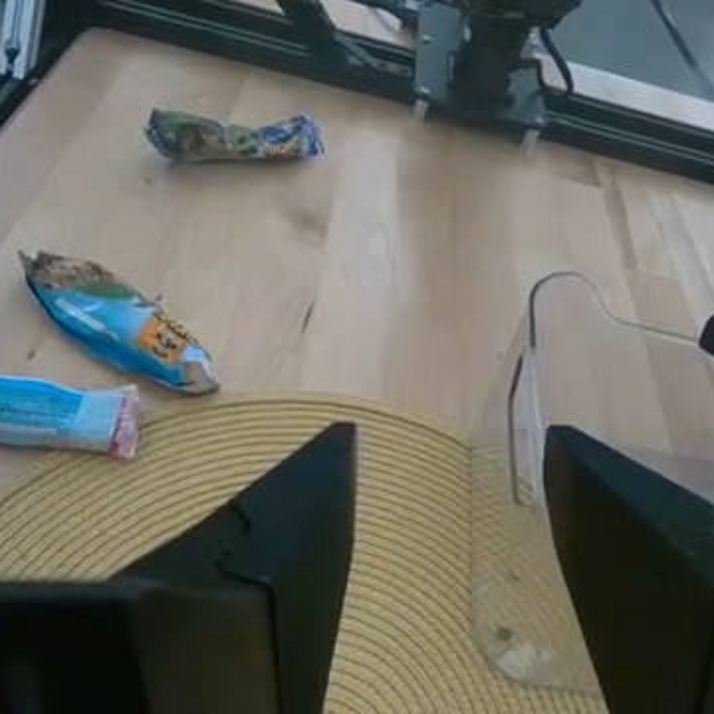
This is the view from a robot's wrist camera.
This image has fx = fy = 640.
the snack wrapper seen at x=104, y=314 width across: 39 mm.
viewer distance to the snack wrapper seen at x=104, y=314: 336 mm.
